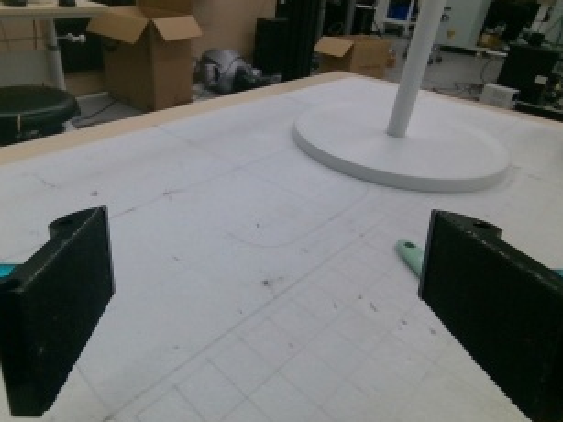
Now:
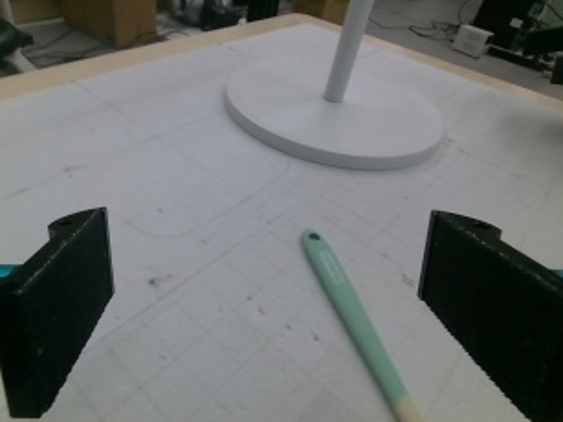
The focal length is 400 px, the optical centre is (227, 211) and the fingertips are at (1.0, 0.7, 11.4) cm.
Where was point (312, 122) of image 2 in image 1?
[381, 152]
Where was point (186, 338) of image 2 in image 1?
[309, 329]
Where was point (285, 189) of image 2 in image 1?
[369, 208]
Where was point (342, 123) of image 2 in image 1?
[409, 153]
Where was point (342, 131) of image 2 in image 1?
[410, 159]
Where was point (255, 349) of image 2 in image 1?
[377, 340]
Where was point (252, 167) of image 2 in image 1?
[334, 191]
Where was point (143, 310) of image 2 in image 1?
[263, 306]
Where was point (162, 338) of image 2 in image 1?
[286, 329]
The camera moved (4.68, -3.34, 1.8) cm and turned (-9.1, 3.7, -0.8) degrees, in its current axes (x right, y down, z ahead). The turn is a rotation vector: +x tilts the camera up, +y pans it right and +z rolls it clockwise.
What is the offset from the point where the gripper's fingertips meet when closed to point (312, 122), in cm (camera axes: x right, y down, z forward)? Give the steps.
Same point in image 1: (381, 152)
Lens distortion: small
Corrected for the turn = (381, 152) rotated by (9.1, -3.7, 0.8) degrees = (358, 89)
Shift in x = 358 - 312 = 46 px
Pixels from centre = 358 - 227 = 131 px
Depth = (focal length * move right - pixels from centre * move ahead) / shift = (400 * 4.68 - 131 * 1.8) / 46 = (1872 - 235.8) / 46 = 1636.2 / 46 = 35.6 cm
Right of the camera = (x - centre x) * depth / focal length = (312 - 227) * 35.6 / 400 = 7.6 cm
Down from the camera = (y - centre y) * depth / focal length = (122 - 211) * 35.6 / 400 = -7.9 cm
From the fingertips = (right, down, depth) - fingertips = (7.6, -7.9, 35.6) - (1.0, 0.7, 11.4) = (6.6, -8.6, 24.2) cm
If I closed now, would that point be between the fingertips? no
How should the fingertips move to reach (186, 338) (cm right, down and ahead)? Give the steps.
Same point in image 1: (309, 329)
Lens distortion: small
Corrected for the turn = (309, 329) rotated by (9.1, -3.7, 0.8) degrees = (279, 262)
Shift in x = 279 - 186 = 93 px
Pixels from centre = 279 - 227 = 52 px
Depth = (focal length * move right - pixels from centre * move ahead) / shift = (400 * 4.68 - 52 * 1.8) / 93 = (1872 - 93.6) / 93 = 1778.4 / 93 = 19.1 cm
Right of the camera = (x - centre x) * depth / focal length = (186 - 227) * 19.1 / 400 = -2.0 cm
Down from the camera = (y - centre y) * depth / focal length = (338 - 211) * 19.1 / 400 = 6.1 cm
From the fingertips = (right, down, depth) - fingertips = (-2.0, 6.1, 19.1) - (1.0, 0.7, 11.4) = (-3.0, 5.4, 7.7) cm
If I closed now, would that point be between the fingertips? no
